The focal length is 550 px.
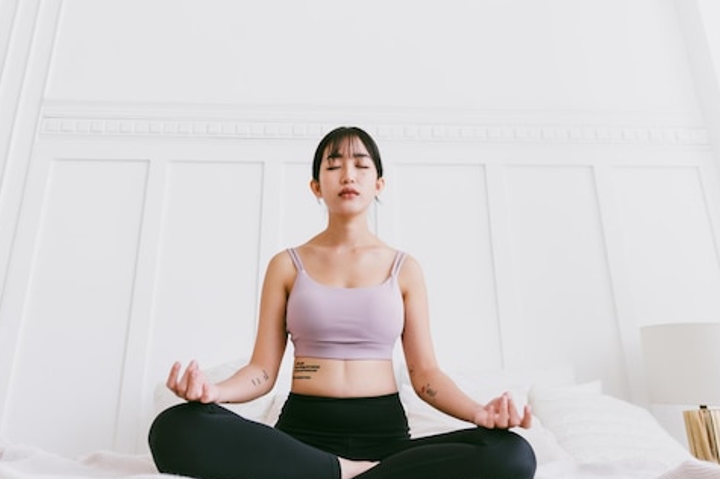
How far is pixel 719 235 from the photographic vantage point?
102 inches

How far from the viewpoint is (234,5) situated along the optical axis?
9.57ft

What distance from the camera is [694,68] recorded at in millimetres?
2858

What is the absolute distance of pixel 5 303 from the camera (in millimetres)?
2306

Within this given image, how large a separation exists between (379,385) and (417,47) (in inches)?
83.5

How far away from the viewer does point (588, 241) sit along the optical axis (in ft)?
8.50

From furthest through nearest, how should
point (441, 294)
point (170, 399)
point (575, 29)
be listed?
point (575, 29) → point (441, 294) → point (170, 399)

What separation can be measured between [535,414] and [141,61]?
244 centimetres

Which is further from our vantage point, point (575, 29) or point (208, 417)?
point (575, 29)

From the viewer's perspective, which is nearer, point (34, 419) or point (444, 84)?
point (34, 419)

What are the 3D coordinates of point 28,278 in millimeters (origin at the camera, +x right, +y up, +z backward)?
(-1430, -166, -2354)

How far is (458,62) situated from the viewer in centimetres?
288

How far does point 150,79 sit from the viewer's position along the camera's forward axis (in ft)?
8.99

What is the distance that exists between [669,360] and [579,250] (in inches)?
25.6

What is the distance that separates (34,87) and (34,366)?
53.5 inches

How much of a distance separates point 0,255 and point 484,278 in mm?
2138

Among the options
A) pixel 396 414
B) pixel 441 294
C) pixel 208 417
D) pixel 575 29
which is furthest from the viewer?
pixel 575 29

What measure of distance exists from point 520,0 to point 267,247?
197 cm

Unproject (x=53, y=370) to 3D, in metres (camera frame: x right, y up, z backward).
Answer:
(-1.25, -0.53, -2.24)

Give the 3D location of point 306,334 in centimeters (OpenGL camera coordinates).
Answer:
(-13, -23, -132)

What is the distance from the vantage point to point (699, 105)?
2817 millimetres

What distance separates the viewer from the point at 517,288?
249cm

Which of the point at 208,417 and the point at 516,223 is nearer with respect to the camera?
the point at 208,417
